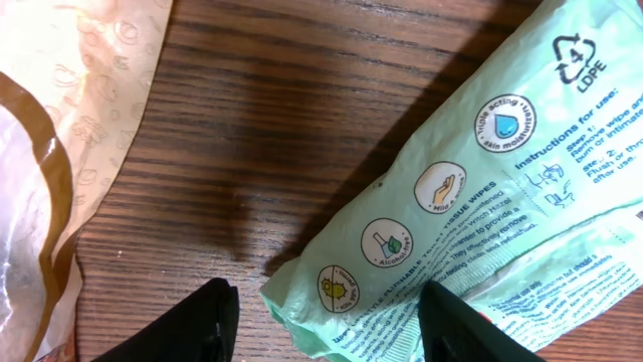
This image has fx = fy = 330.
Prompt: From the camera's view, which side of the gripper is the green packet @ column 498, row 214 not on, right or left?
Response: left

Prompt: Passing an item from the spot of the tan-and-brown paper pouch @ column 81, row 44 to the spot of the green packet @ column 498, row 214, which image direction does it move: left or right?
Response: right

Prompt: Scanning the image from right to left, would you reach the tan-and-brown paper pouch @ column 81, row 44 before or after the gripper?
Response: after

